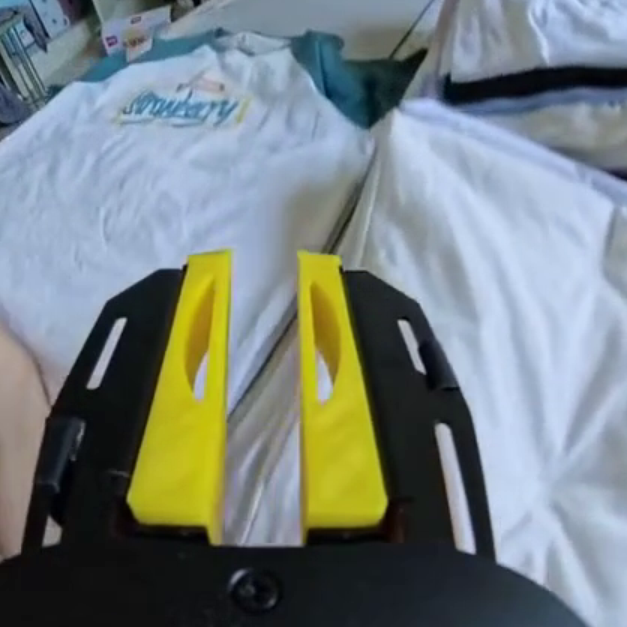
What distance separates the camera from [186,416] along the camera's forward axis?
7.4cm

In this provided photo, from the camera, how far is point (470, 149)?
384 mm

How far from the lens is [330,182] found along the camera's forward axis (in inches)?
19.98

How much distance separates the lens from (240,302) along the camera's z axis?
16.15 inches

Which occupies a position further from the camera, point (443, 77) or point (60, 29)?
point (60, 29)

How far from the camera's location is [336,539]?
6.4cm

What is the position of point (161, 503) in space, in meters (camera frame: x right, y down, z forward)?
(-0.023, 0.031, 0.061)

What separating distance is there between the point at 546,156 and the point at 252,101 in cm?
44.6

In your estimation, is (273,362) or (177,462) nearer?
(177,462)

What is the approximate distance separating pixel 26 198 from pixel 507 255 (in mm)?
622

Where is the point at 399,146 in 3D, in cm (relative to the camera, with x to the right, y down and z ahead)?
(8.7, -16.0, 39.0)

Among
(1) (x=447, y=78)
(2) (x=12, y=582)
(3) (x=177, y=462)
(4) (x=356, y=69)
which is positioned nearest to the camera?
(2) (x=12, y=582)

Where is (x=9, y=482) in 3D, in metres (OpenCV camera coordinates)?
(-0.291, 0.174, 0.332)

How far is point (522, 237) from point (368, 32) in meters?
0.684

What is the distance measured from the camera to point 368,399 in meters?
0.080

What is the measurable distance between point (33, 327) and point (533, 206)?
1.707 feet

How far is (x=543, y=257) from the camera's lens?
0.339m

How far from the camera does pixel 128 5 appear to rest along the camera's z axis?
251.1cm

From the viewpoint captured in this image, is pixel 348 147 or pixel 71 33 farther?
pixel 71 33

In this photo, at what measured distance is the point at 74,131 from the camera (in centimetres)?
61.3

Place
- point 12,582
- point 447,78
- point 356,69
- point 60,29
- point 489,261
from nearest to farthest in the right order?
point 12,582
point 489,261
point 447,78
point 356,69
point 60,29

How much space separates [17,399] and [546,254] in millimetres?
514

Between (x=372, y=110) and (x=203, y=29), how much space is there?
59.8 centimetres
